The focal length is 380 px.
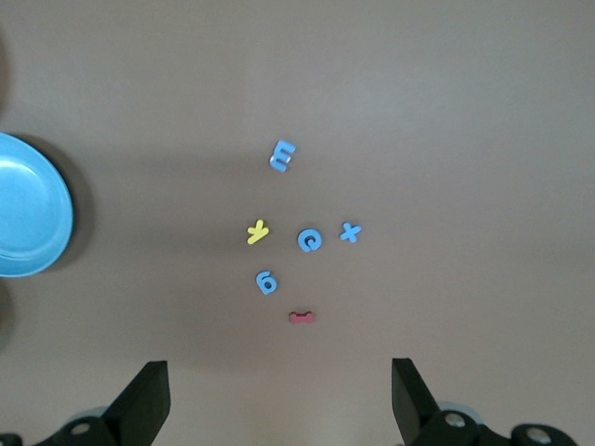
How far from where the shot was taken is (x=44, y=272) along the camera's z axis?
0.56 meters

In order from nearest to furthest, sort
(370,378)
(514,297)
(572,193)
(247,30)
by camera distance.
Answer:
(247,30)
(572,193)
(514,297)
(370,378)

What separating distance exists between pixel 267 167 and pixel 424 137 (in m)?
0.21

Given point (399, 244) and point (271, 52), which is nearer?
point (271, 52)

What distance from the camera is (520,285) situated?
539mm

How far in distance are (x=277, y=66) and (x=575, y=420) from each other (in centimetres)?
70.6

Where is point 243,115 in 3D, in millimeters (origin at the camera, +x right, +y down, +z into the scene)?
(-70, -140, 497)

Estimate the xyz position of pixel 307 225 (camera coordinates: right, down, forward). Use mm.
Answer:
(14, 4, 530)

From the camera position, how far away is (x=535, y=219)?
516 millimetres

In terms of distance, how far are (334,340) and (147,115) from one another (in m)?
0.41

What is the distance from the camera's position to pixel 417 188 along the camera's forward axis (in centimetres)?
51.1

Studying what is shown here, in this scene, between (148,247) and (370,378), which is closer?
(148,247)

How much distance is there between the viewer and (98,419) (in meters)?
0.11

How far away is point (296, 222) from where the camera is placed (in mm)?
528

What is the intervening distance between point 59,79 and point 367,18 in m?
0.40

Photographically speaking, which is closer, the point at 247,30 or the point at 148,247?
the point at 247,30

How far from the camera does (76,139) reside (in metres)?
0.51

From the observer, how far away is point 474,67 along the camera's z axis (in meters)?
0.47

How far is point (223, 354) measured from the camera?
1.909 feet

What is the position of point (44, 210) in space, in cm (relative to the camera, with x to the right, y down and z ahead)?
(-35.1, -1.8, 53.0)

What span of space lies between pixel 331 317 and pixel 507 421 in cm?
34.2

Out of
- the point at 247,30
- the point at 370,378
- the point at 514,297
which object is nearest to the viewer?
the point at 247,30

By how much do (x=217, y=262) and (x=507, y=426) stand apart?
0.53 meters
